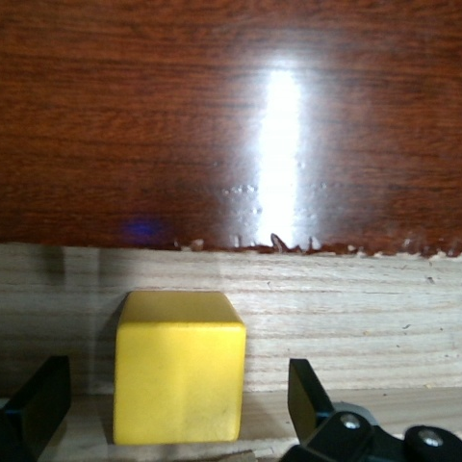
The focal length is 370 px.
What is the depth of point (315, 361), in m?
0.199
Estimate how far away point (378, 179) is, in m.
0.104
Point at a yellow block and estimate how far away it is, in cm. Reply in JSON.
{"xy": [180, 348], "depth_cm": 14.3}
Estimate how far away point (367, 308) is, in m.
0.201
